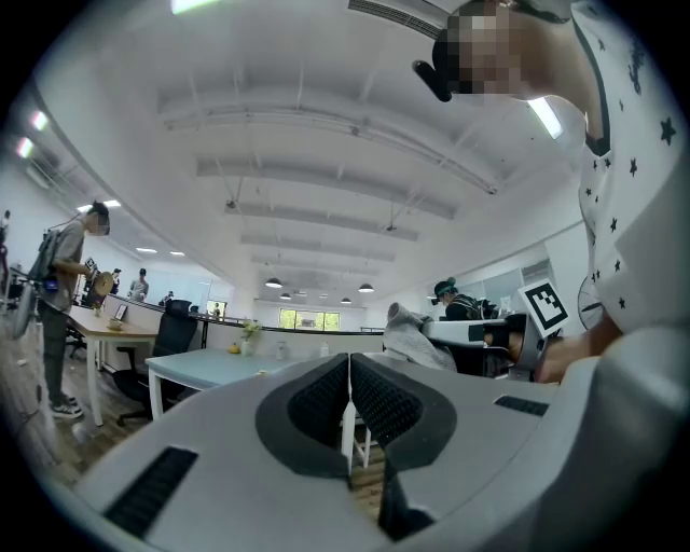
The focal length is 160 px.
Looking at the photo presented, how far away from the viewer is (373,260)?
233.42 inches

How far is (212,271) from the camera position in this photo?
146.05 inches

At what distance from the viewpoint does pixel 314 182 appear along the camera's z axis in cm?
268.1

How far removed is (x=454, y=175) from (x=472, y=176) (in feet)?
1.129

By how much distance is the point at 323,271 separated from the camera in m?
6.426

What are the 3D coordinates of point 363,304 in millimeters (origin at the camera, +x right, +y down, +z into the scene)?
(742, 1283, 6701)

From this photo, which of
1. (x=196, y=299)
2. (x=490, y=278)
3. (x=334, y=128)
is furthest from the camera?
(x=196, y=299)

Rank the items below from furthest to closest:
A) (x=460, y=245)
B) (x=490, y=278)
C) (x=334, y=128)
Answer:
(x=490, y=278) → (x=460, y=245) → (x=334, y=128)

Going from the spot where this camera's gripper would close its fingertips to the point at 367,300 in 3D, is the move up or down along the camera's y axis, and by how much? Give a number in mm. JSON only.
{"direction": "down", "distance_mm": 1044}

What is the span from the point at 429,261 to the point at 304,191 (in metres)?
3.758

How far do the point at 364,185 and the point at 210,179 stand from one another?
3.085 meters

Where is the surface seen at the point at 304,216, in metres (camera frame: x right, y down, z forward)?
(-1.067, -1.489, 3.981)

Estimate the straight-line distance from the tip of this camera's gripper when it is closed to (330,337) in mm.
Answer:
1502

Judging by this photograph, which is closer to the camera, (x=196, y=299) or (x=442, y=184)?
(x=442, y=184)

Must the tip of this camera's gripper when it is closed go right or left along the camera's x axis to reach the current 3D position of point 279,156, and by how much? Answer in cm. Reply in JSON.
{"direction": "left", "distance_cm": 113.4}

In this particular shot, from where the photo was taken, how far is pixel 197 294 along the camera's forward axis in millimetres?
4407

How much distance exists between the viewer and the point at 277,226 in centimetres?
440.6

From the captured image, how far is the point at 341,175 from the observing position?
2.703 m

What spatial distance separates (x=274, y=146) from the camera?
2.077 m

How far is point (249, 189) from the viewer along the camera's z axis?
2987 millimetres

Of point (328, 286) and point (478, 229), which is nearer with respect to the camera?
point (478, 229)

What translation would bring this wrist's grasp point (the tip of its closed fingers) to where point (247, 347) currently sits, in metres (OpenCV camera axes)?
(-0.842, 0.572, 1.075)

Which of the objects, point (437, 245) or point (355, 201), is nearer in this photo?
point (355, 201)

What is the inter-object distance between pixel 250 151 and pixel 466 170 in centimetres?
353.5

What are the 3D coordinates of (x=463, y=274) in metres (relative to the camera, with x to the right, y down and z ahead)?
(2.671, 0.010, 3.256)

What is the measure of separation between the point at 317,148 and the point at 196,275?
568.6 centimetres

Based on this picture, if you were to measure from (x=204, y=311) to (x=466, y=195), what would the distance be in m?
8.063
